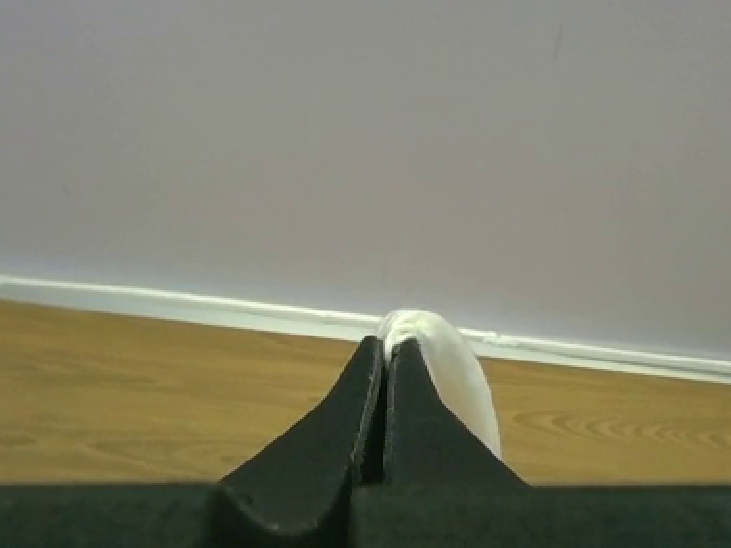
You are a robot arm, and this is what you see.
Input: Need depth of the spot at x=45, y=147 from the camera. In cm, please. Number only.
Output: 69
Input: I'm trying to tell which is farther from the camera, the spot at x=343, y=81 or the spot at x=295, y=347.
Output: spot at x=295, y=347
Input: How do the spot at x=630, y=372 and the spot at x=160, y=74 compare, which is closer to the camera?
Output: spot at x=160, y=74
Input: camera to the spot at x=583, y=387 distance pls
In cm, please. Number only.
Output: 69
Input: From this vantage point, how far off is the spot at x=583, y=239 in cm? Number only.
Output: 63
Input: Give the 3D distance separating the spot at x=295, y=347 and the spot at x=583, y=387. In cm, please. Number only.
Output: 28
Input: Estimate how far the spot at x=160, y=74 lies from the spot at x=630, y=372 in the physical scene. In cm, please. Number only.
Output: 49
